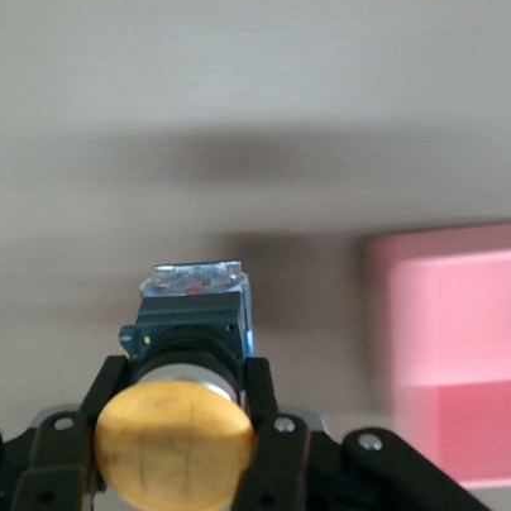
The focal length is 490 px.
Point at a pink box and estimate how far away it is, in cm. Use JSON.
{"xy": [498, 321], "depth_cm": 27.3}
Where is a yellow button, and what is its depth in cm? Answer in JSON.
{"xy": [175, 442], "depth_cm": 11.2}
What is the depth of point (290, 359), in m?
0.284
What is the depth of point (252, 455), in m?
0.109
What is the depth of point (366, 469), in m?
0.101
